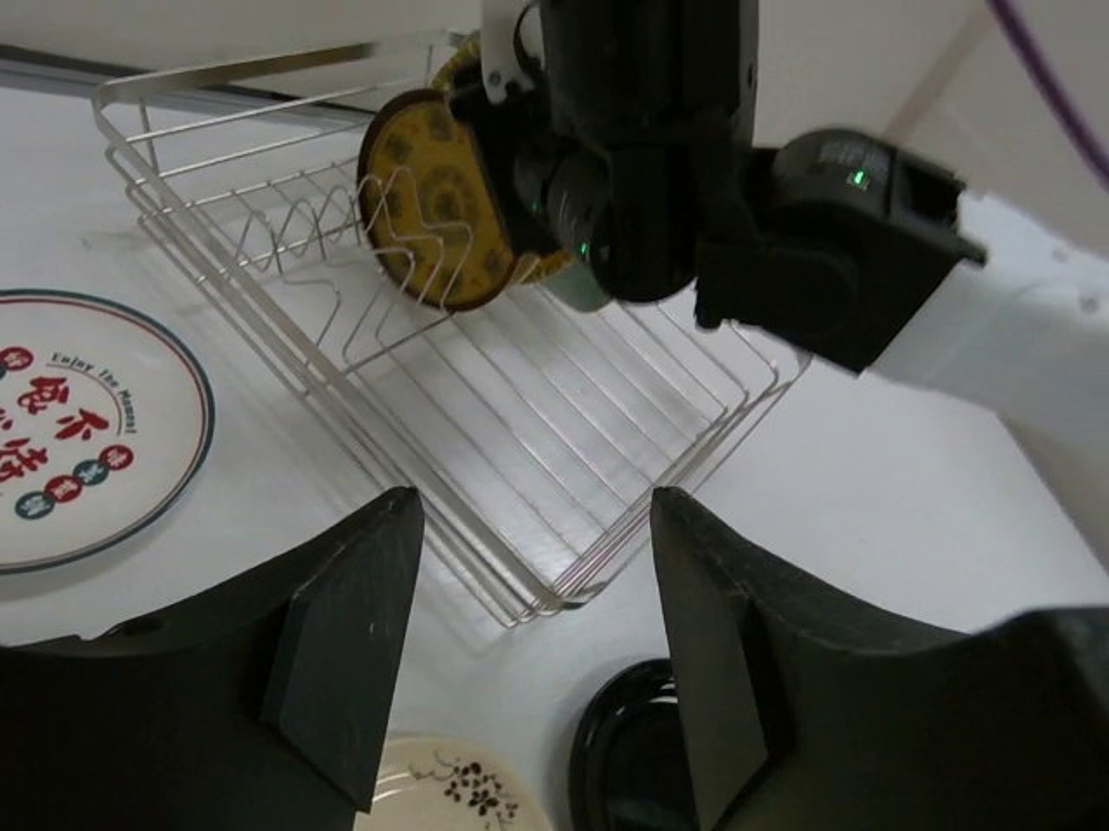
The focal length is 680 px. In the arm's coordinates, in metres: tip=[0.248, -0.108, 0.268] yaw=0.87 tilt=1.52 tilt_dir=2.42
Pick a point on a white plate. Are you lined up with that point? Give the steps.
White plate: at (106, 399)
Where the gripper would land if lowered vertically: (365, 735)
Offset right in the image: about -0.177 m
Offset up in the image: about 0.170 m
Image right, in the arm's axes = (cos(yaw), sin(yaw)) = (cos(0.87), sin(0.87)) = (0.645, 0.764)
Image up, in the arm's axes = (-sin(yaw), cos(yaw)) = (-0.764, 0.645)
Move = offset right * image right + offset up * image up = -0.177 * (0.645, 0.764) + 0.170 * (-0.764, 0.645) = (-0.244, -0.026) m
Target = tip + move = (0.248, -0.108) + (-0.244, -0.026) = (0.004, -0.134) m
Length of the move = sqrt((-0.244)^2 + (-0.026)^2) = 0.245 m
Lined up (within 0.02 m)? 0.245 >= 0.02, so no
